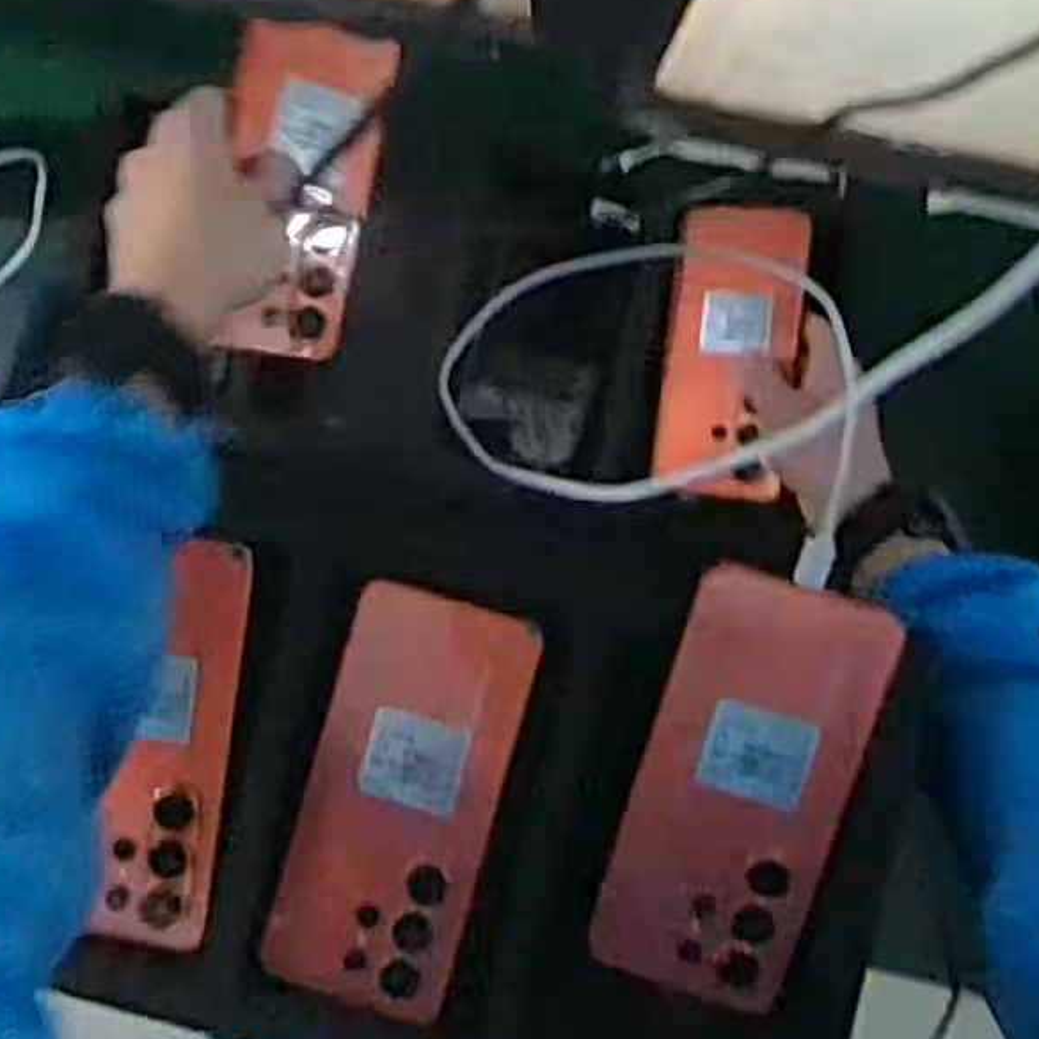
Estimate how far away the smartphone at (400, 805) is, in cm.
49.2
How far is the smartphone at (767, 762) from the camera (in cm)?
46.4
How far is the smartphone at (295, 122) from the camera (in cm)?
53.4
